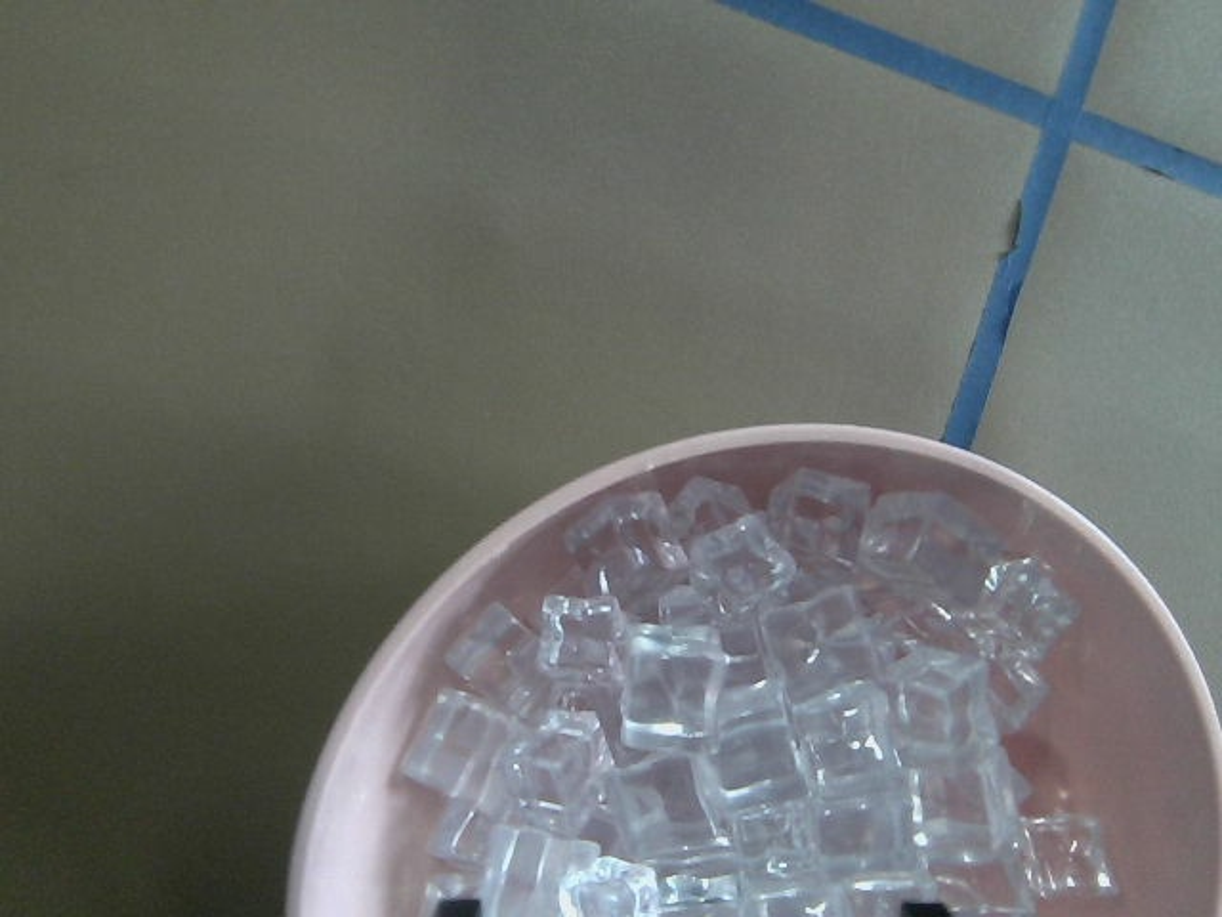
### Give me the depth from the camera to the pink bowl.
8.4 in.

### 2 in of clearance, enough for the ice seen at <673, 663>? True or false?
True.

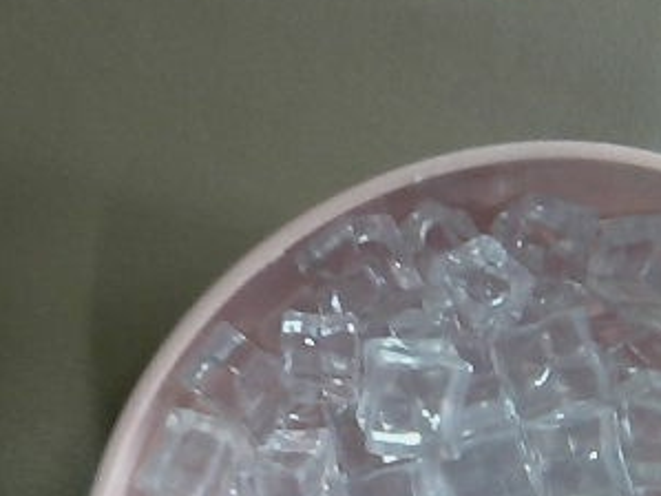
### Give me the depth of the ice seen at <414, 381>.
9.9 in.

